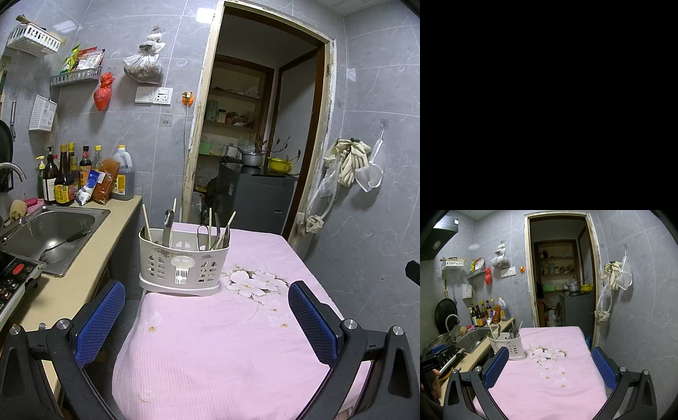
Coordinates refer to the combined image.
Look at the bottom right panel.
Of the white slotted utensil caddy @ 508,344 and the pink cloth-covered table @ 549,381, which is a longer way from the camera?
The white slotted utensil caddy.
the depth at the spot at 554,351 in centimeters? Round it.
51 cm.
Guess how far the spot at 560,286 is from the lens. Answer in centimeters. Round it.
215 cm.
What's the z-distance of the spot at 569,376 from the camera in centimeters? Round it.
34 cm.
Along the viewing direction, how far away is the doorway @ 560,282 in centimeters? Round it.
220 cm.
Compare the spot at 560,350 with the spot at 515,250: which one is closer to the camera?
The spot at 560,350.
